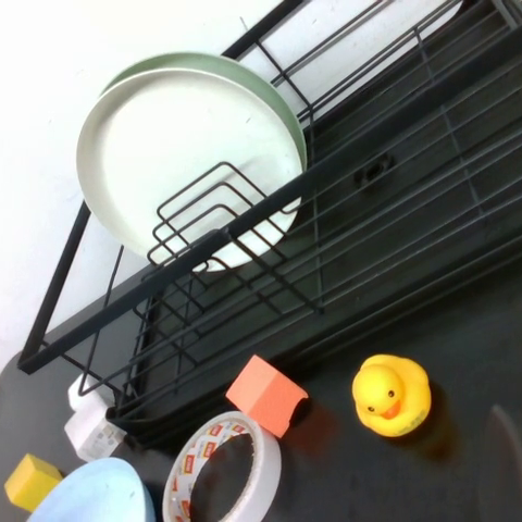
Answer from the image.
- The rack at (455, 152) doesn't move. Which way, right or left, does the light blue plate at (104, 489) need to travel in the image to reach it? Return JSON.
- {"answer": "right"}
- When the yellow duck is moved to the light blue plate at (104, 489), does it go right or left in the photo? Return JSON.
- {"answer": "left"}
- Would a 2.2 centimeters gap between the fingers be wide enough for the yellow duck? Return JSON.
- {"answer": false}
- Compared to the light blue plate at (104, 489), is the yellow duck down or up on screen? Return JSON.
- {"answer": "up"}
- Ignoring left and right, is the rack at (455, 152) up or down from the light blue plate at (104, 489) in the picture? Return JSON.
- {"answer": "up"}
